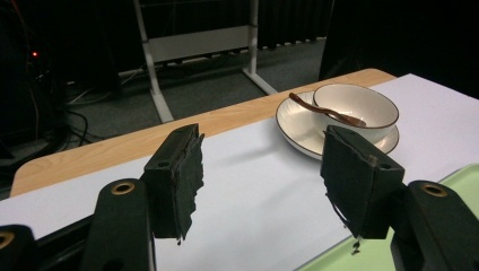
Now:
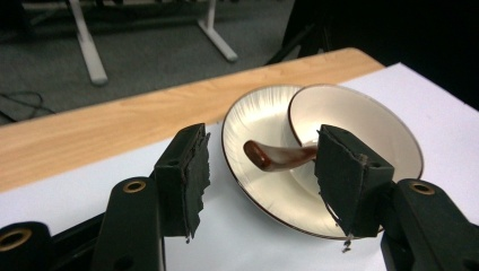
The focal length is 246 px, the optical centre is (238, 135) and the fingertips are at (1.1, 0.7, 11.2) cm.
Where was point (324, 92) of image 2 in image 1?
[337, 88]
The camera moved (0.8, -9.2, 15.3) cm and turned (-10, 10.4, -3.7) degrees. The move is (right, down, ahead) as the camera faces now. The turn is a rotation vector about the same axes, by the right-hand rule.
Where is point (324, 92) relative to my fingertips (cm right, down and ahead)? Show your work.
Match in image 1: (337, 88)
Lens distortion: small
Corrected for the turn = (337, 88) rotated by (10, -10.4, 3.7) degrees = (296, 51)
Shift in y = 51 − 92 = -41 px
Pixels from centre = 51 − 135 = -84 px
Depth = (focal length × move down − pixels from centre × move ahead) / shift = (246 × (-9.2) − (-84) × 15.3) / (-41) = (-2263.2 − (-1285.2)) / (-41) = -978 / (-41) = 23.9 cm
Right of the camera = (x − centre x) × depth / focal length = (324 − 238) × 23.9 / 246 = 8.4 cm
Down from the camera = (y − centre y) × depth / focal length = (92 − 135) × 23.9 / 246 = -4.2 cm
From the fingertips = (right, down, depth) − fingertips = (8.4, -4.2, 23.9) − (1.1, 0.7, 11.2) = (7.3, -4.9, 12.7) cm
If I closed now, would that point be between the fingertips? no
